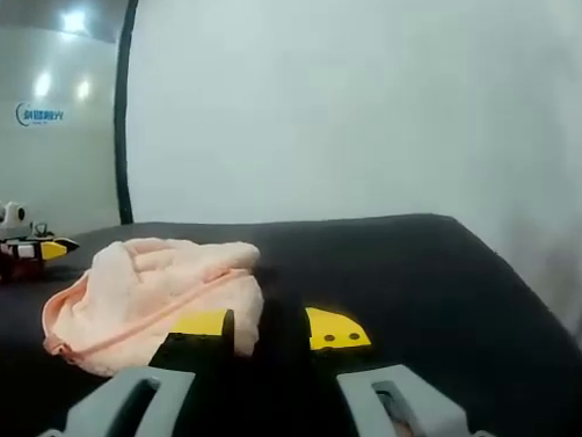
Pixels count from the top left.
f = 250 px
**Question:** I'd like the distance from the camera to point (169, 35). (Unit: cm) Digits only.
**Answer:** 74.0

**Question:** Would point (428, 234) be more than 20 centimetres from the camera in this shot?
**Answer:** yes

**Question:** Which is the closer of the two, point (152, 150) or point (333, 124)?
**Answer:** point (333, 124)

**Question:** Depth-wise, point (196, 348) or point (107, 155): which comes first?
**Answer:** point (196, 348)

**Question:** How far is point (107, 155) located from point (410, 118)? (Unit: cm) Digits only.
**Answer:** 123.5

**Question:** Depth to point (410, 118), please. (Unit: cm) Digits only.
**Answer:** 49.8

